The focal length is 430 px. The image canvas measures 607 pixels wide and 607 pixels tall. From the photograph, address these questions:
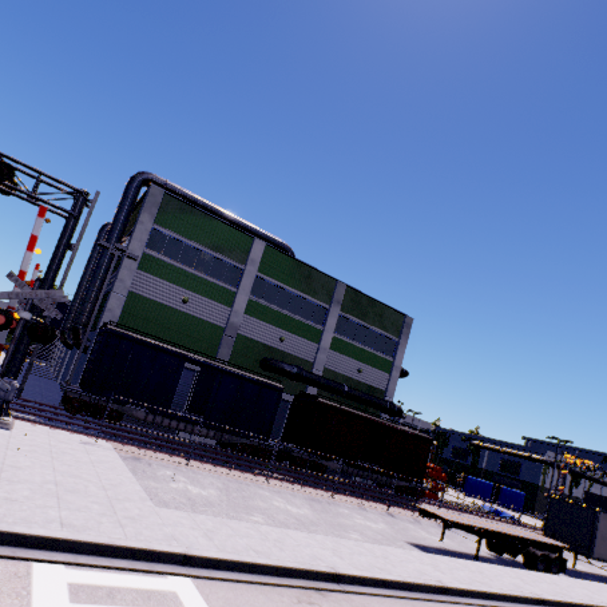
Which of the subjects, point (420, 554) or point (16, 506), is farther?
point (420, 554)

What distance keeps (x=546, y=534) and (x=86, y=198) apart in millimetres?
31177

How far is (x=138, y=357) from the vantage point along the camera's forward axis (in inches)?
845

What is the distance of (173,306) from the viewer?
27852mm

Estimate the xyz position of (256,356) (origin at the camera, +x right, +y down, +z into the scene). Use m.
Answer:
(-3.60, 3.95, 31.01)

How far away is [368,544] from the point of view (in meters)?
14.0

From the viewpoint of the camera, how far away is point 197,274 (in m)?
29.0

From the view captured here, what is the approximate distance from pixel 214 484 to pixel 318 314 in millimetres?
19631

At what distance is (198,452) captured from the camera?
21.3 m

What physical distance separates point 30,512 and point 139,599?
3003mm

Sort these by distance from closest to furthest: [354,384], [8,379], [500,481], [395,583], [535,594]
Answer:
[395,583] < [8,379] < [535,594] < [354,384] < [500,481]

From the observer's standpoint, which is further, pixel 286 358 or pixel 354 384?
pixel 354 384

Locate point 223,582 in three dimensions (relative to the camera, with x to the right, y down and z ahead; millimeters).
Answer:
(-1597, 5583, 8001)

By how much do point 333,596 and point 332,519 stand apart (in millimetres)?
9812

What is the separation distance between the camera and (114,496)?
33.2 feet

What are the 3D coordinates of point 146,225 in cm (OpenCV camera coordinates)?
(-1022, -499, 2710)

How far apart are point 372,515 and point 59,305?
7332cm

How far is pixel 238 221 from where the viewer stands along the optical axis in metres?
31.9

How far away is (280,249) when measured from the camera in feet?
111

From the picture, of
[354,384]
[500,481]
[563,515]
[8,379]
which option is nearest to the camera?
[8,379]

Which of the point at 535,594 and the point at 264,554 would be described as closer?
the point at 264,554

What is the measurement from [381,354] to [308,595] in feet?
97.7

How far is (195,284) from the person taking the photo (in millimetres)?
28878
